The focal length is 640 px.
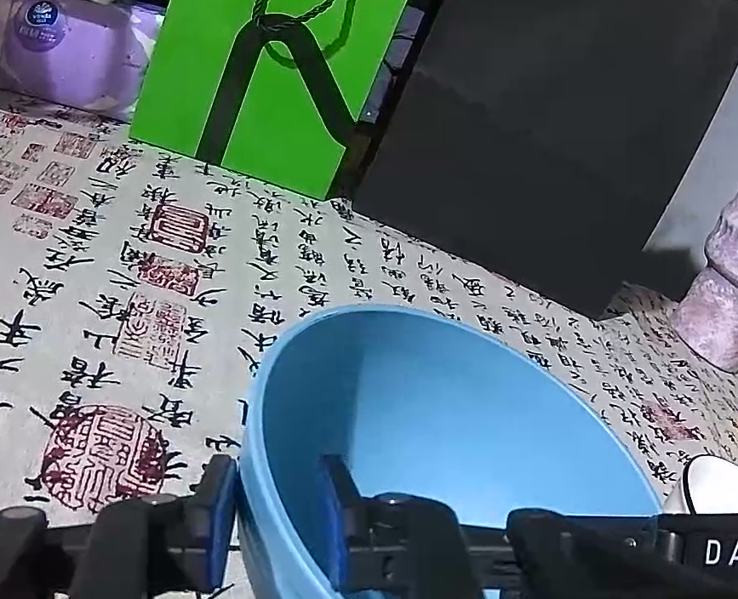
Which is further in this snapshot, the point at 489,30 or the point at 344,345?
the point at 489,30

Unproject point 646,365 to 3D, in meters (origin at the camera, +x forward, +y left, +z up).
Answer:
(0.559, -0.264, -0.060)

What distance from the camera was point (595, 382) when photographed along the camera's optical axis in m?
0.469

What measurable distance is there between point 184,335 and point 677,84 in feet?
1.515

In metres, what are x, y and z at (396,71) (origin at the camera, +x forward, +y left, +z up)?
(0.529, -0.027, 0.197)

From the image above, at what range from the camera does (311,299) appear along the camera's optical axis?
0.383 m

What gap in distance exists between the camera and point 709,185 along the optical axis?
1223 mm

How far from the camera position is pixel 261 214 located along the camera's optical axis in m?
0.451

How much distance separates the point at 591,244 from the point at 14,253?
469 millimetres

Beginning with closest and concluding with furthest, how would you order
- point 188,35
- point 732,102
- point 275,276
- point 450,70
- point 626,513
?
point 626,513
point 275,276
point 188,35
point 450,70
point 732,102

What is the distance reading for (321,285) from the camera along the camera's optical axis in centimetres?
40.4

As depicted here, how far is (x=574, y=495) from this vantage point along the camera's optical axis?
0.740 feet

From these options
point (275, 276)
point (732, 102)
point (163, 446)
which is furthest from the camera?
point (732, 102)

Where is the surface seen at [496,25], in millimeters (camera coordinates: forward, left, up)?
(483, -110, 224)

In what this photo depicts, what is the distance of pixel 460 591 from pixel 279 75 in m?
0.469

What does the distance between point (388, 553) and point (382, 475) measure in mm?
133

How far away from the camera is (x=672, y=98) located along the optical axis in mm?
498

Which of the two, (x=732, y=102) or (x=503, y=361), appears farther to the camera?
(x=732, y=102)

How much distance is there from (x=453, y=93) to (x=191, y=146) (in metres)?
0.221

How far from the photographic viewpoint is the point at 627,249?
558 mm

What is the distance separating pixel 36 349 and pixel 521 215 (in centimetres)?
42.1

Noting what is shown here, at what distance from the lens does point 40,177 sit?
367 mm

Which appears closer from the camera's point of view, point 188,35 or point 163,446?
point 163,446
